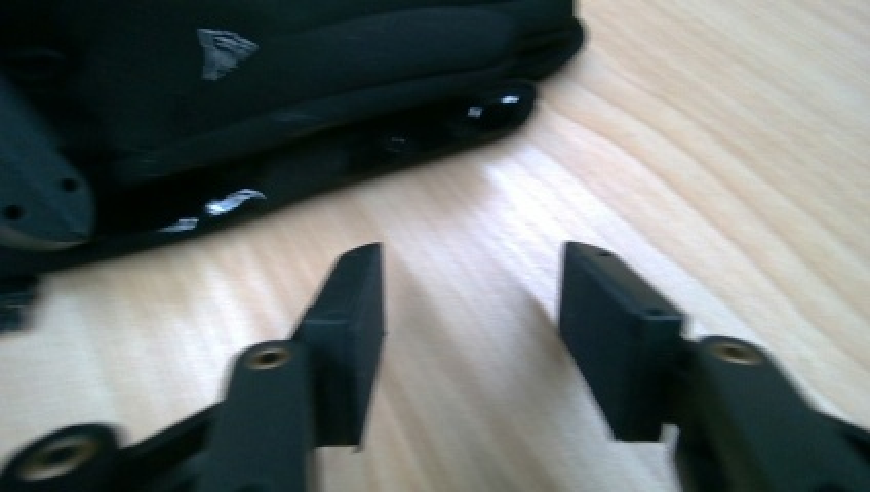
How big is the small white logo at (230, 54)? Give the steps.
Real span: about 1.2 cm
Edge pixels: (204, 54), (251, 54)
Span in the image = 251 - 204 = 47 px
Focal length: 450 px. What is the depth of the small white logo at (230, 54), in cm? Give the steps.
Depth = focal length * real span / span in the image = 450 * 1.2 / 47 = 11.5 cm
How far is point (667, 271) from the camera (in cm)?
11.9
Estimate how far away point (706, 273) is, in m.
0.12
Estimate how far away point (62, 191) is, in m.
0.10
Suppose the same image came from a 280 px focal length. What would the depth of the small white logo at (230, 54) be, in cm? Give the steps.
Depth = focal length * real span / span in the image = 280 * 1.2 / 47 = 7.1 cm
